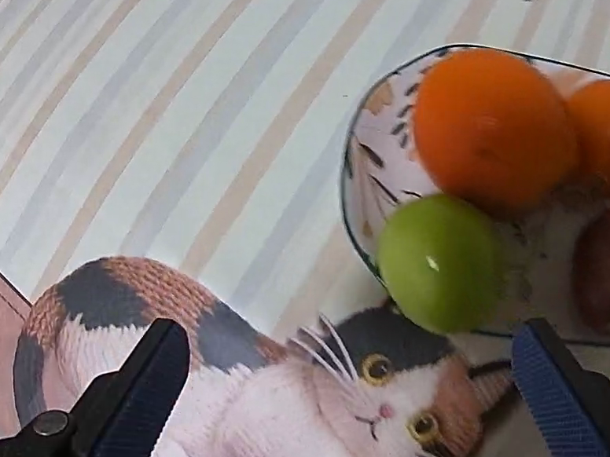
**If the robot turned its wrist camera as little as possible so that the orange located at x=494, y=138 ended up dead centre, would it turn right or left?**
right

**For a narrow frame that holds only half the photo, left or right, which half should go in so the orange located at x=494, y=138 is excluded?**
left

